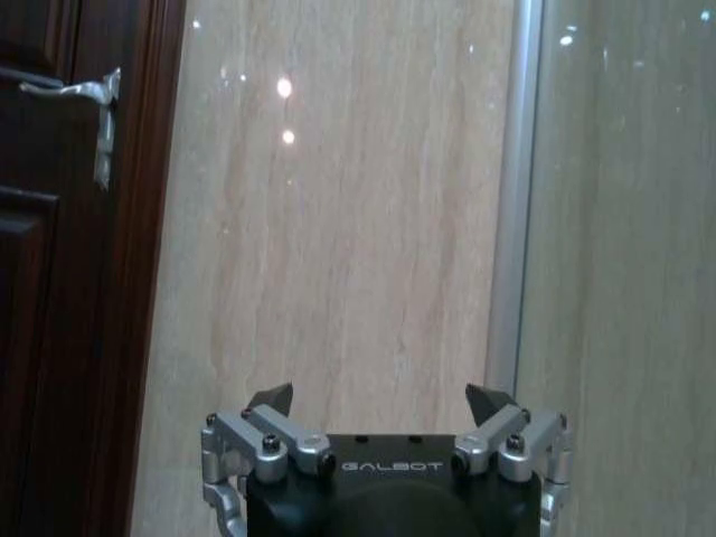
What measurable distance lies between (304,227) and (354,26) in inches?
9.20

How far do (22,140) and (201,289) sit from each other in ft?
1.134

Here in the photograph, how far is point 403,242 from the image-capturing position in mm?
536

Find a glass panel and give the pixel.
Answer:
(627, 257)

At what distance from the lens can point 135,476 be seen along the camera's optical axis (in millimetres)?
465

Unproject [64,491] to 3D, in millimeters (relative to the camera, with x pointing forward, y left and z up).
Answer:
(549, 456, -246)

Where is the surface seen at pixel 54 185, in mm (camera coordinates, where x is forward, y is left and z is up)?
(549, 472, 107)

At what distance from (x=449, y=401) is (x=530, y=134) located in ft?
1.109

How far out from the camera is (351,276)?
20.63 inches

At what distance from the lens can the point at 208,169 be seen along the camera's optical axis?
49.5 centimetres

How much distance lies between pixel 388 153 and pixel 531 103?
9.53 inches

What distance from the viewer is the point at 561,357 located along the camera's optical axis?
21.43 inches

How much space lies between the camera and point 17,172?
1.781 feet

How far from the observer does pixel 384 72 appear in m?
0.533

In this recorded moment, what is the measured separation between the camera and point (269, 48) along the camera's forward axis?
1.666 ft

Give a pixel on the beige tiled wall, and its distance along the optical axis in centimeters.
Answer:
[336, 245], 52.1 centimeters
